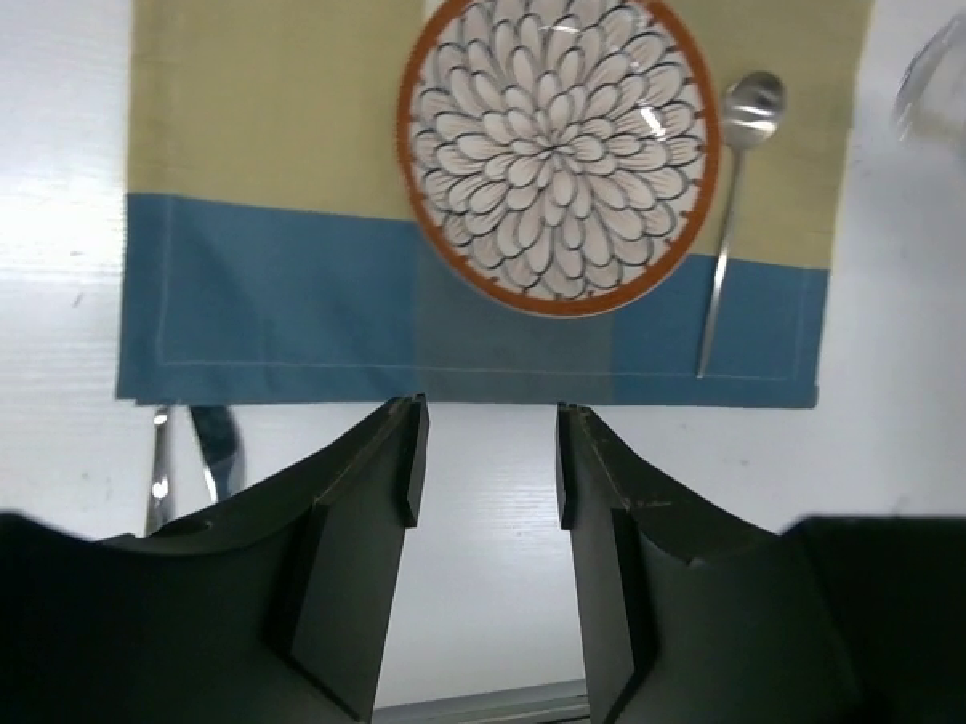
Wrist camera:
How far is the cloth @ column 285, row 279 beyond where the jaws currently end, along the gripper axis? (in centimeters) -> 17.9 cm.
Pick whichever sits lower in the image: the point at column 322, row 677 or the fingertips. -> The point at column 322, row 677.
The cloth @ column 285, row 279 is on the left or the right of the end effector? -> Left.
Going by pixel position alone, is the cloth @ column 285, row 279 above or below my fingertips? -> Above.
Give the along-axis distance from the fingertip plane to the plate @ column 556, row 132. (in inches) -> 10.7 in.
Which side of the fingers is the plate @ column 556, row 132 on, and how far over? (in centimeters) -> Right by 3.1 cm.
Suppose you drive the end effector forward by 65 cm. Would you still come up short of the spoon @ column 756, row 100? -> Nope.
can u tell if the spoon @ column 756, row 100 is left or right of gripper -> Right.
